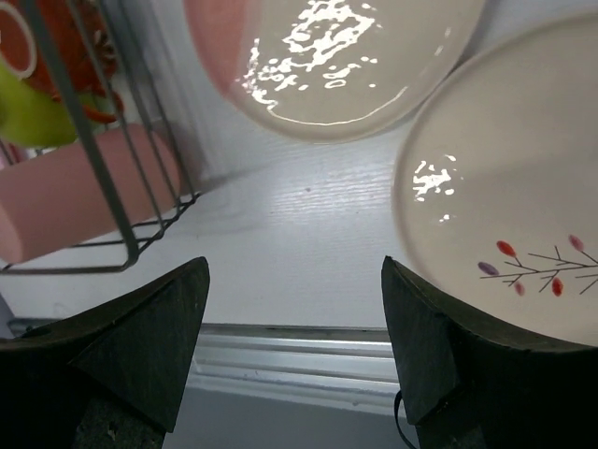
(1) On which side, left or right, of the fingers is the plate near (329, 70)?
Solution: Easy: right.
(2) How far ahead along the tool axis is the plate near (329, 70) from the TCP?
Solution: The plate near (329, 70): 0.166 m.
